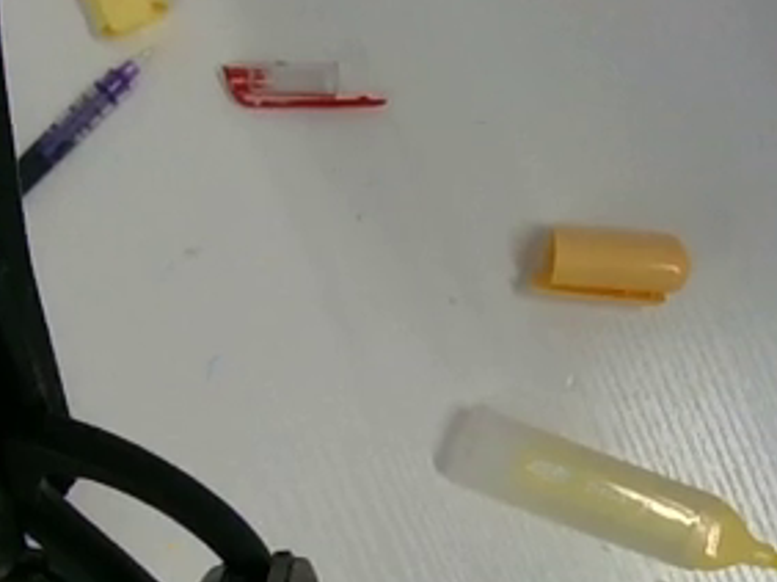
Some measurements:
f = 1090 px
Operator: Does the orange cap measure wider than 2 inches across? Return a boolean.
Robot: false
